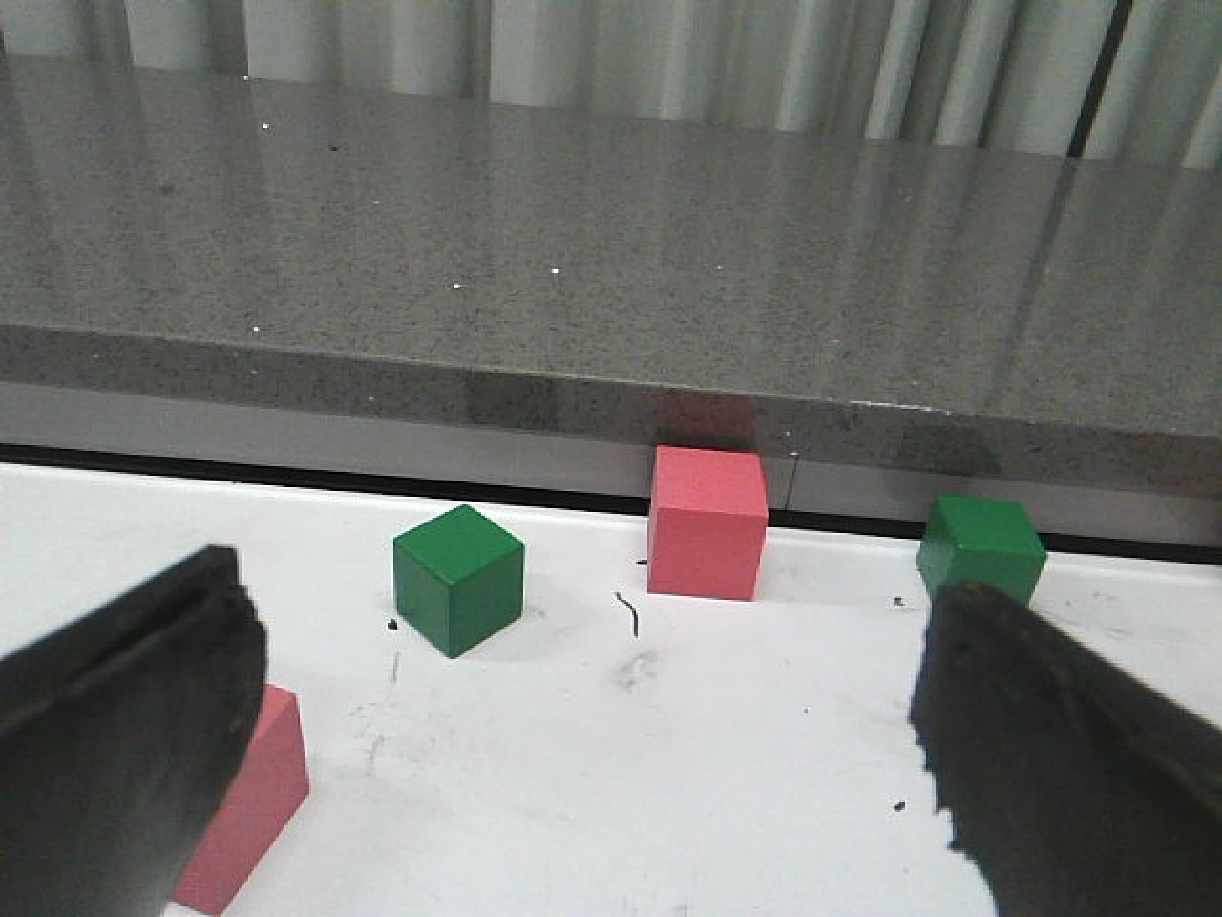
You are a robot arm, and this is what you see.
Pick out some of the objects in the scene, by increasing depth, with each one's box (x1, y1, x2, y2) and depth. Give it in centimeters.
1. red block: [174, 684, 309, 915], 36.4 cm
2. green block: [393, 504, 525, 659], 44.8 cm
3. red block: [647, 447, 768, 600], 49.0 cm
4. green block: [916, 495, 1046, 604], 50.6 cm

